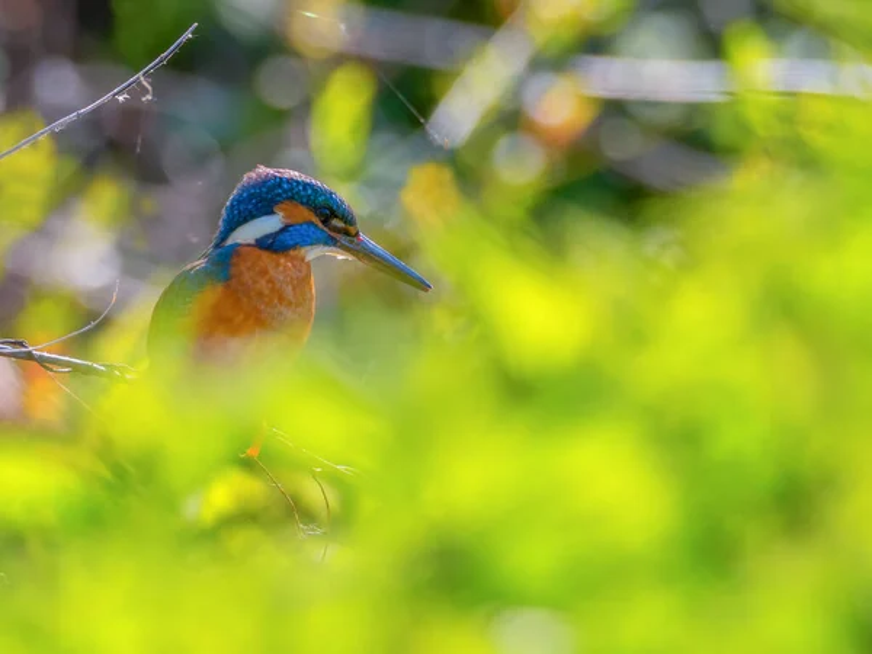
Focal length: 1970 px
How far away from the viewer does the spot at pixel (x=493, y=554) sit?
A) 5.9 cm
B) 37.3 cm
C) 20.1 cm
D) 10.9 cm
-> B) 37.3 cm
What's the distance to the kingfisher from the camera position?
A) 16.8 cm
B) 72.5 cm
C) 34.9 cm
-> B) 72.5 cm
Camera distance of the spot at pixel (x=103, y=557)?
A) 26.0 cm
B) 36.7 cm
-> B) 36.7 cm
